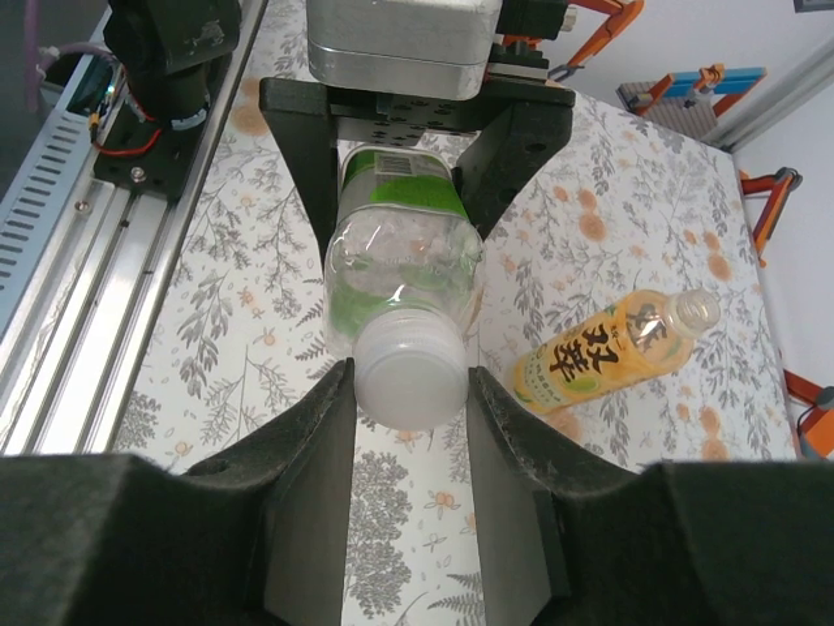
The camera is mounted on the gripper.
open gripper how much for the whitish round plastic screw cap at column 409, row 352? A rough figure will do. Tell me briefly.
Somewhere near 30 millimetres.
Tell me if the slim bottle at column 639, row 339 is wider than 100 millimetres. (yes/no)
no
